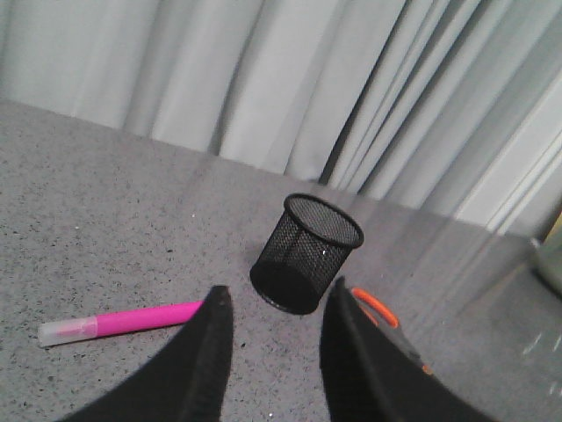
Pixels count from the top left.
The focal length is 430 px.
So how far away from us is pixel (x=548, y=298) in this picture (cm)? Tell me briefly.
Answer: 83.6 centimeters or so.
Let me know whether pixel (x=53, y=233) is farther from the camera than 20 centimeters. Write 1 for yes and 0 for no.
Answer: 1
From pixel (x=53, y=233), how far is pixel (x=349, y=94) (cm)? Tell me briefly.
Answer: Around 55.0 centimeters, point to point.
What is the Euclidean distance between pixel (x=344, y=341) and pixel (x=486, y=308) (cm)? Tell me briefly.
Answer: Looks like 67.5 centimeters.
What's the camera's distance to pixel (x=486, y=308) (cm)? Tell me briefly.
Answer: Around 67.2 centimeters.
